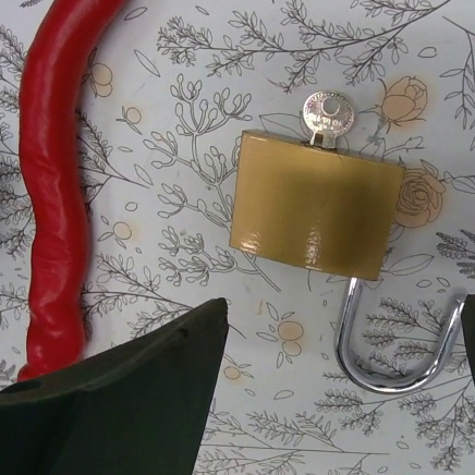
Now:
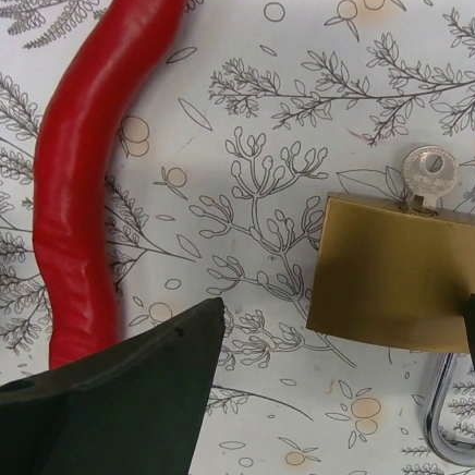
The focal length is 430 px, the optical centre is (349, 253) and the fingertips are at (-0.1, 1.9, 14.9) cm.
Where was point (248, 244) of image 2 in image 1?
[190, 175]
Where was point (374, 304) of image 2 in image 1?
[288, 232]
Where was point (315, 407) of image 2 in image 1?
[247, 326]
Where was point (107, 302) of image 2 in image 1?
[80, 221]
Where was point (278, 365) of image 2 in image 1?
[216, 284]
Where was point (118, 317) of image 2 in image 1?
[88, 233]
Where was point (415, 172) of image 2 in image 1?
[314, 113]
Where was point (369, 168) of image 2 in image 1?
[286, 112]
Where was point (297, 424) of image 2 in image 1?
[233, 340]
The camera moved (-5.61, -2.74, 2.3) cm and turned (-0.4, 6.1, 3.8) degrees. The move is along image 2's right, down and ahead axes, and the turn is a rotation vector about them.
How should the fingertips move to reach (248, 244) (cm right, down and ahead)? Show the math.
Same point in image 1: (190, 175)
Lens distortion: small
Corrected for the turn = (190, 175) rotated by (0.4, -6.1, -3.8) degrees = (130, 181)
Disparity in x = 130 - 248 = -118 px
Pixels from centre = 130 - 349 = -219 px
Depth = (focal length * move right - pixels from centre * move ahead) / disparity = (430 * (-5.61) - (-219) * 2.3) / (-118) = (-2412.3 - (-503.7)) / (-118) = -1908.6 / (-118) = 16.2 cm
Right of the camera = (x - centre x) * depth / focal length = (248 - 349) * 16.2 / 430 = -3.8 cm
Down from the camera = (y - centre y) * depth / focal length = (244 - 253) * 16.2 / 430 = -0.3 cm
Offset = (right, down, depth) - fingertips = (-3.8, -0.3, 16.2) - (-0.1, 1.9, 14.9) = (-3.7, -2.2, 1.3) cm
Between the fingers? no
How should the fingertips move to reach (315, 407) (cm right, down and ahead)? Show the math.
Same point in image 1: (247, 326)
Lens distortion: small
Corrected for the turn = (247, 326) rotated by (0.4, -6.1, -3.8) degrees = (203, 333)
Disparity in x = 203 - 315 = -112 px
Pixels from centre = 203 - 349 = -146 px
Depth = (focal length * move right - pixels from centre * move ahead) / disparity = (430 * (-5.61) - (-146) * 2.3) / (-112) = (-2412.3 - (-335.8)) / (-112) = -2076.5 / (-112) = 18.5 cm
Right of the camera = (x - centre x) * depth / focal length = (315 - 349) * 18.5 / 430 = -1.5 cm
Down from the camera = (y - centre y) * depth / focal length = (407 - 253) * 18.5 / 430 = 6.6 cm
Offset = (right, down, depth) - fingertips = (-1.5, 6.6, 18.5) - (-0.1, 1.9, 14.9) = (-1.4, 4.7, 3.6) cm
Between the fingers? no
